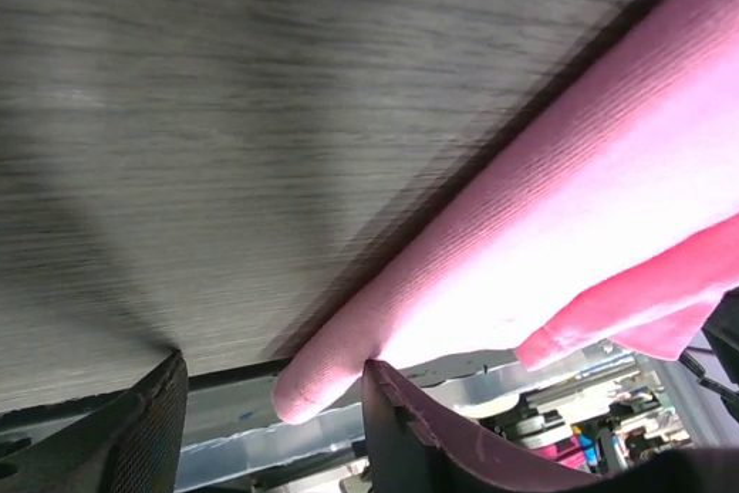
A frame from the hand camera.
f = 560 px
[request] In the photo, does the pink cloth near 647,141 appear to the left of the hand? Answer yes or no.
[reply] no
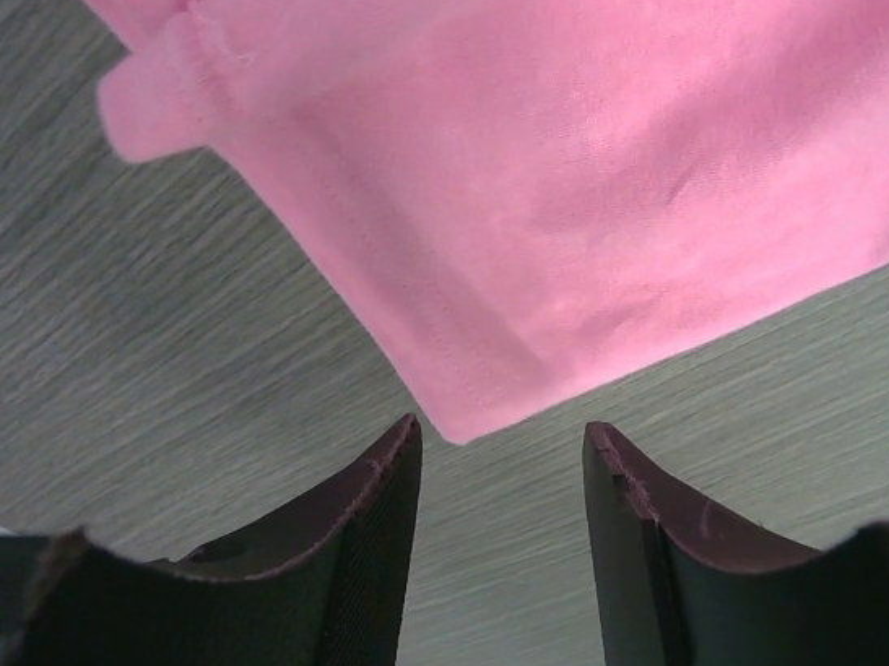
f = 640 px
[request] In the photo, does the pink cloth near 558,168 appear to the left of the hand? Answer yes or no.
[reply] no
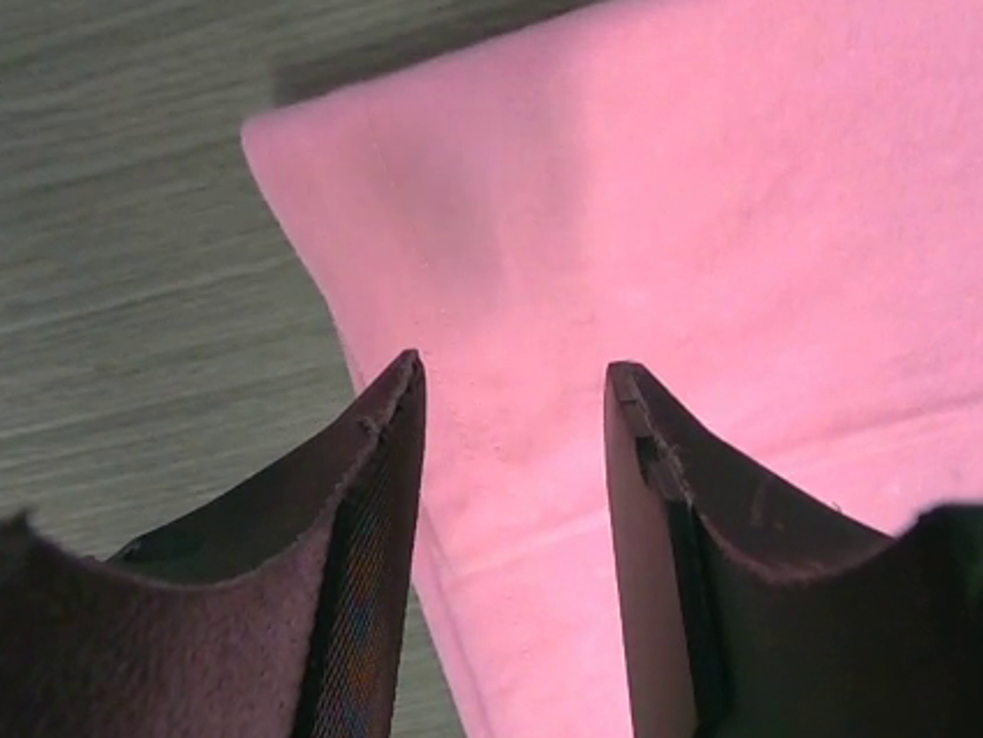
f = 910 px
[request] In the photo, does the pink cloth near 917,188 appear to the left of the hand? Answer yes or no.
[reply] no
